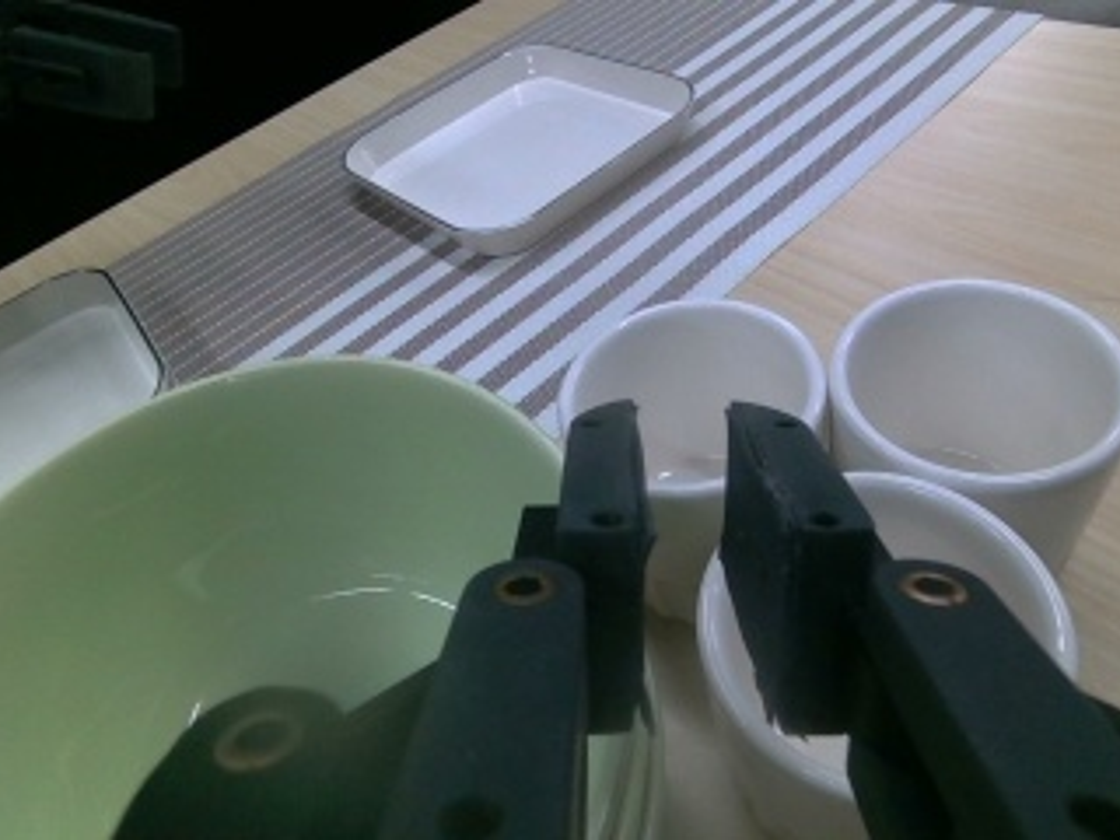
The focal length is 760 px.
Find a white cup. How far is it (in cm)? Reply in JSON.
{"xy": [985, 383], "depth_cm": 19.8}
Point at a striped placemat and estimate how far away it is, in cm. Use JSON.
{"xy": [299, 271], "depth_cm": 37.3}
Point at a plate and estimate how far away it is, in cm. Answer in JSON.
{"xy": [530, 134], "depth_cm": 41.7}
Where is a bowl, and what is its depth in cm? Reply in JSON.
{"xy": [932, 523], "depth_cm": 15.0}
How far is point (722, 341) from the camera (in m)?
0.201
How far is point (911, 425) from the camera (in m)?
0.214
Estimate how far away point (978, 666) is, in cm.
6.0
